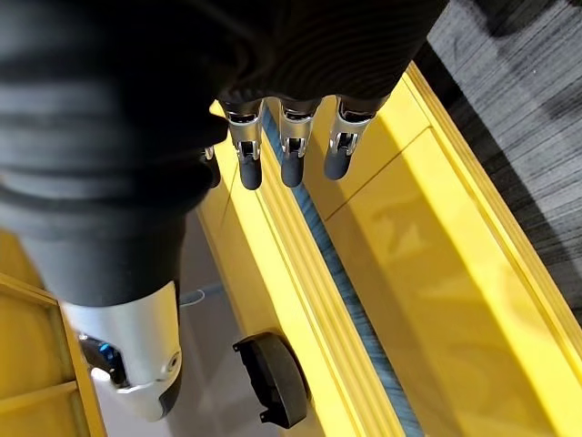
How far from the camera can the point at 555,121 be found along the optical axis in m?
0.450

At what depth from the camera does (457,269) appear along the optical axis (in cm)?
47.3

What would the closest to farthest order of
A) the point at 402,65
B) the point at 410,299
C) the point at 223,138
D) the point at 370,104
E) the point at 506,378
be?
1. the point at 223,138
2. the point at 402,65
3. the point at 370,104
4. the point at 506,378
5. the point at 410,299

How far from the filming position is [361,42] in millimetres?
72

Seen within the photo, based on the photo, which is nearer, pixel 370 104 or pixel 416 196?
pixel 370 104

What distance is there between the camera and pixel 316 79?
0.083m

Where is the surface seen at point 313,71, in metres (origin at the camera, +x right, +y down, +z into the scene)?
(0.010, -0.045, 0.080)

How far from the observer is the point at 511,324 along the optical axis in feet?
1.400

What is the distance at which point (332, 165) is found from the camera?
0.168 metres

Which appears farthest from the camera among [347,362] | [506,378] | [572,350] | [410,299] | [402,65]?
[410,299]

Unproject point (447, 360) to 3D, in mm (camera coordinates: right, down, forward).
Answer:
(338, 251, 569)

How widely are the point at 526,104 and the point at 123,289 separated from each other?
653 millimetres

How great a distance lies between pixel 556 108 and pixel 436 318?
39.6cm

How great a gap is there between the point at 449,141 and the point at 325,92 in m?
0.424

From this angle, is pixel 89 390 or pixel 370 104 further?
pixel 89 390

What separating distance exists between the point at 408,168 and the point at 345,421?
1.310 ft

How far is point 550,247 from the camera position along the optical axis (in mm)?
511

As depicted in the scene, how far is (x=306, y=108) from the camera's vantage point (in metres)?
0.138

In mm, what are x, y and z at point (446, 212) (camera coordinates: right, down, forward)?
(267, -31, 452)

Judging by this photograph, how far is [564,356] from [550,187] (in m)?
0.275

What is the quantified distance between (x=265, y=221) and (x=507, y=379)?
501 mm

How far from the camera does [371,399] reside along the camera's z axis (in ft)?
0.786

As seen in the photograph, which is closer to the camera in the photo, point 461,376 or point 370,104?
point 370,104
